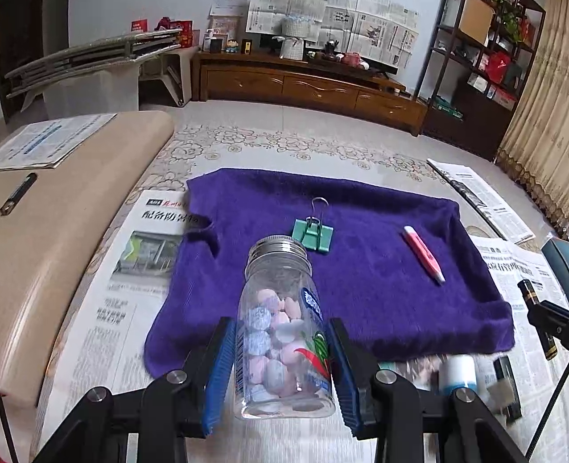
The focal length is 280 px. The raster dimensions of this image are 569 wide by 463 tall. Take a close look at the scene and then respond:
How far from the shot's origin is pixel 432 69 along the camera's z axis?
1.91 metres

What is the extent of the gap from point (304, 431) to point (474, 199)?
520mm

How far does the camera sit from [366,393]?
66 mm

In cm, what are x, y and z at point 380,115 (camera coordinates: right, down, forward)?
(74.3, -91.8, 192.5)

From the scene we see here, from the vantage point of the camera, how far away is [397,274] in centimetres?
27.8

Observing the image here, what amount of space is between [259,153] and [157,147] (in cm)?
16.9

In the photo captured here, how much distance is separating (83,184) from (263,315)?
29.6cm

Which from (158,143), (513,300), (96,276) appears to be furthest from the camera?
(158,143)

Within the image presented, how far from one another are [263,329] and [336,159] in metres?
0.42

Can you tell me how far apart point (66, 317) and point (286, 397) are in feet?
0.76

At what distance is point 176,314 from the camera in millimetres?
179

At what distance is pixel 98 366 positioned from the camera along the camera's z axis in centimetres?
16.3

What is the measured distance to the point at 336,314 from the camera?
23.2cm

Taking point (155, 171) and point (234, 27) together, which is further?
point (234, 27)

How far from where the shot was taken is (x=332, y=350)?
92 mm

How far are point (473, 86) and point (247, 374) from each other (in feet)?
9.01

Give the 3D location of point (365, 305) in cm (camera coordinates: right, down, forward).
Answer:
(7.7, 6.8, 24.4)

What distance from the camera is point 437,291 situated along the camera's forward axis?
0.27 metres

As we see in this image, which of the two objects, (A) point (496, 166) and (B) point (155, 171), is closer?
(B) point (155, 171)

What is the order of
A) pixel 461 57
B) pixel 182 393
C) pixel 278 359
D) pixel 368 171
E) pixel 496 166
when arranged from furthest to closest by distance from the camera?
pixel 496 166, pixel 461 57, pixel 368 171, pixel 278 359, pixel 182 393

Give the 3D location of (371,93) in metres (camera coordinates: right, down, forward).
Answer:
(0.654, -1.048, 1.817)

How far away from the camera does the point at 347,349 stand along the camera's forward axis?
8.5 centimetres

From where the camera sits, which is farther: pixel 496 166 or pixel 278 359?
pixel 496 166
